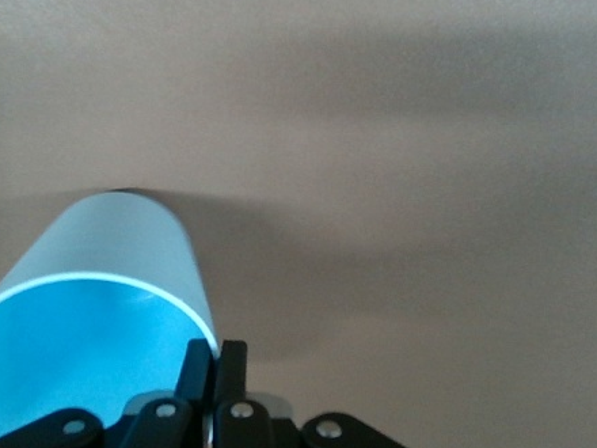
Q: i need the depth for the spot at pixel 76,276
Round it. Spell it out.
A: thirteen centimetres
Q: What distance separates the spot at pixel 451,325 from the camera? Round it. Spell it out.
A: twenty-four centimetres
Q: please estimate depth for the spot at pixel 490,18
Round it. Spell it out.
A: nineteen centimetres
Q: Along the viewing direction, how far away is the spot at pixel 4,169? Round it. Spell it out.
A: twenty centimetres
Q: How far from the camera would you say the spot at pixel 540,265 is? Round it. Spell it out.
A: twenty-four centimetres
